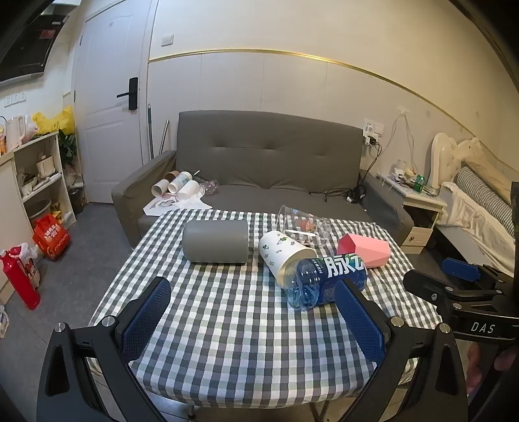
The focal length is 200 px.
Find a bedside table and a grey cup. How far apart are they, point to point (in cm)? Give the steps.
Bedside table: pixel (418, 198), depth ≈ 90.5 cm
Grey cup: pixel (216, 240), depth ≈ 29.7 cm
Gap in the image plane ≈ 109.2 cm
Depth gap = 90.5 - 29.7 = 60.8 cm
Straight-line distance = √(gap in the image plane² + depth gap²) = √(109.2² + 60.8²) = 125.0 cm
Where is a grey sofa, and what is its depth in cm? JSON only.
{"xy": [269, 156], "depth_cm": 112.5}
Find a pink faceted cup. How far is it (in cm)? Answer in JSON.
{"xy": [363, 250], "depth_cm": 29.8}
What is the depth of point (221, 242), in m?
0.298
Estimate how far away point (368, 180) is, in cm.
104.4
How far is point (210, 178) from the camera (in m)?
1.184
